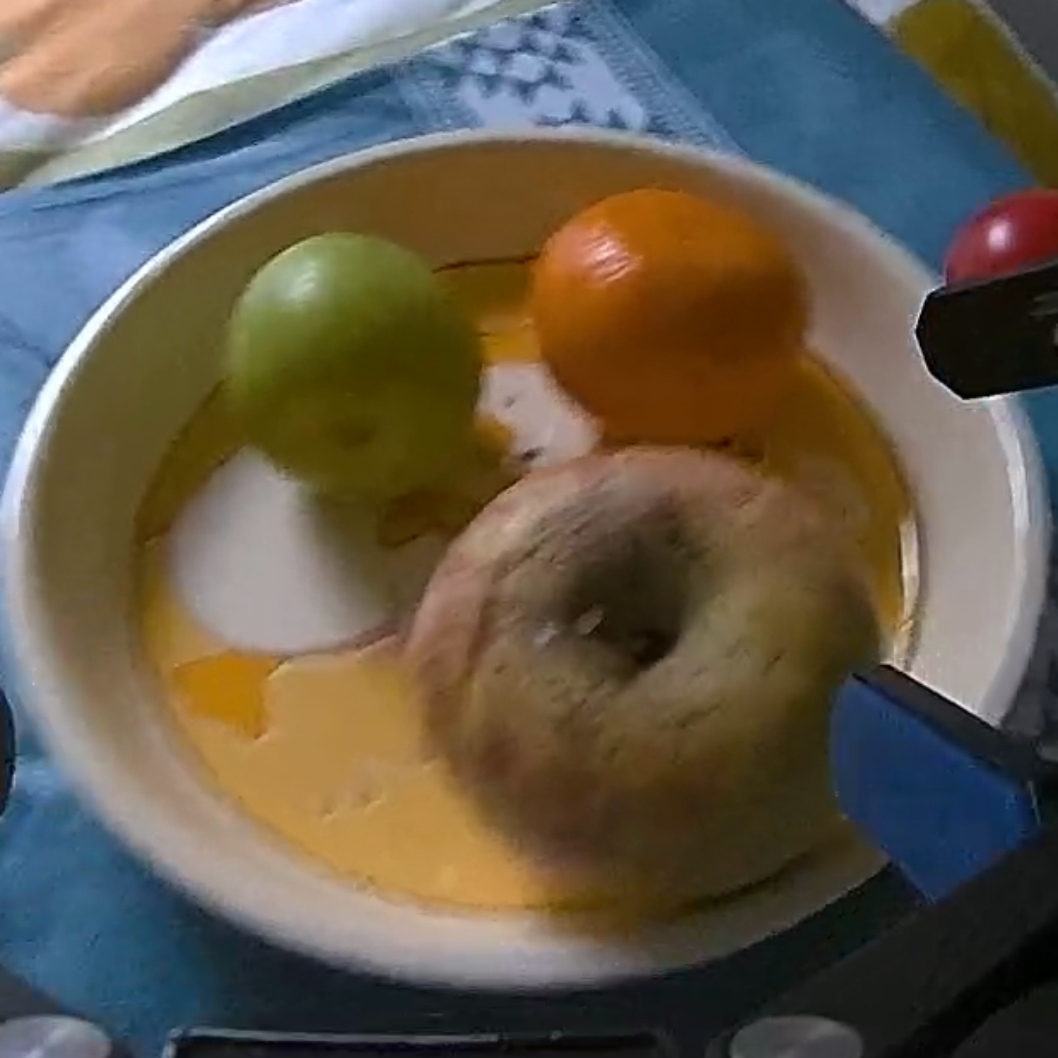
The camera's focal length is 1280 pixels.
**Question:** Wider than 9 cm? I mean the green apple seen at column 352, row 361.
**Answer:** no

